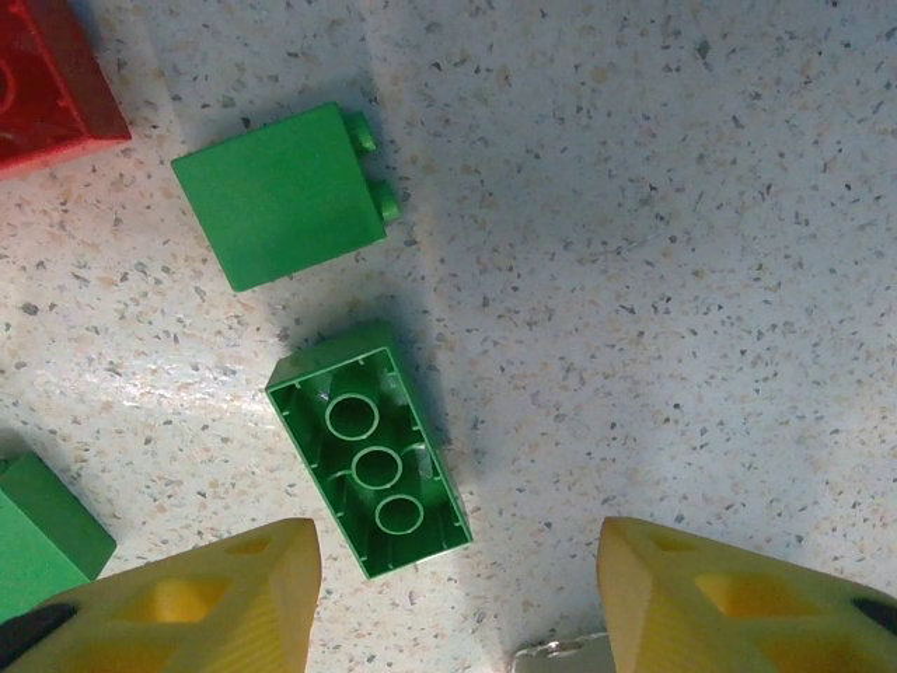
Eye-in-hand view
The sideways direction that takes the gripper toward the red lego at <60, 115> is left.
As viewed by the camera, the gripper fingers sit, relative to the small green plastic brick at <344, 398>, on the right.
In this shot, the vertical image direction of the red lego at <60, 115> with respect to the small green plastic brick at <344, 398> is up.
